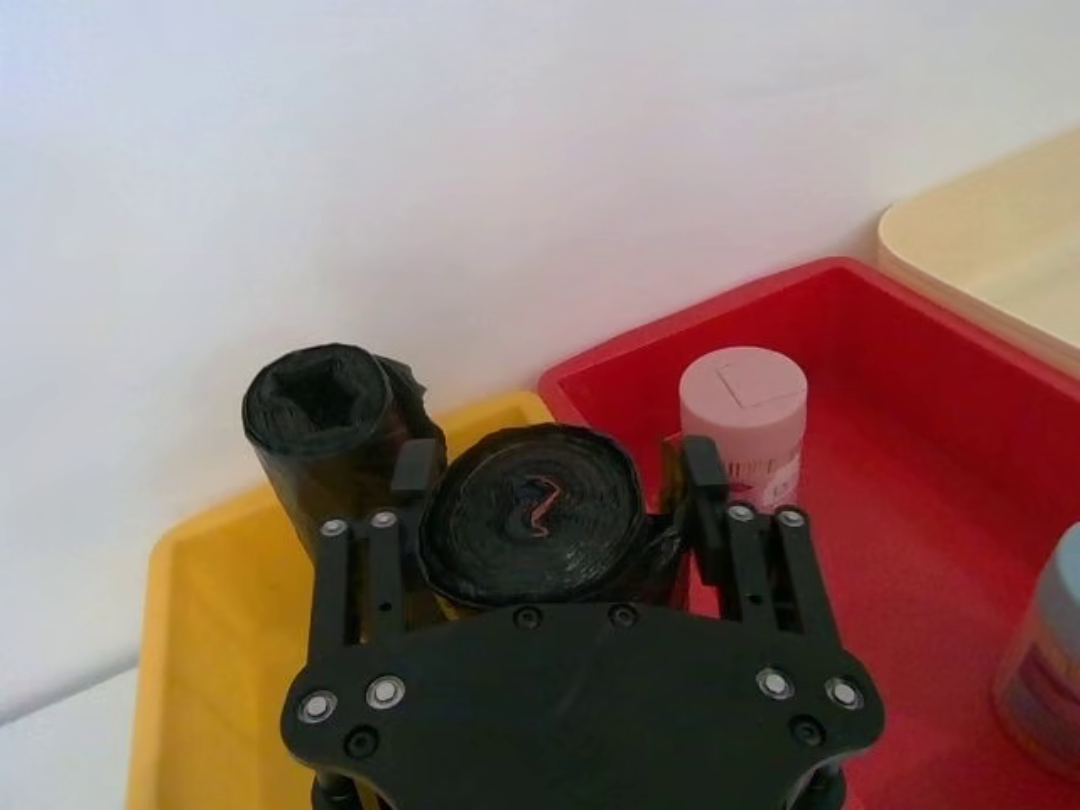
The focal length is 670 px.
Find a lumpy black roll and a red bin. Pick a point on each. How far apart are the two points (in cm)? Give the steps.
Lumpy black roll: at (530, 547), depth ≈ 15.0 cm
Red bin: at (880, 363), depth ≈ 34.6 cm
Offset across the image ≈ 18.9 cm
Depth offset = 34.6 - 15.0 = 19.6 cm
Total distance = sqrt(offset across the image^2 + depth offset^2) = sqrt(18.9^2 + 19.6^2) = 27.2 cm
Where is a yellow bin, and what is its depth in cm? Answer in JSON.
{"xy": [186, 642], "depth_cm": 26.0}
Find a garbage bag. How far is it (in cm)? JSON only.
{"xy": [329, 414], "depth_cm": 18.0}
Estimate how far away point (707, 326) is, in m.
0.333
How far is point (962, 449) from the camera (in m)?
0.312
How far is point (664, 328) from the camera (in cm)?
33.3
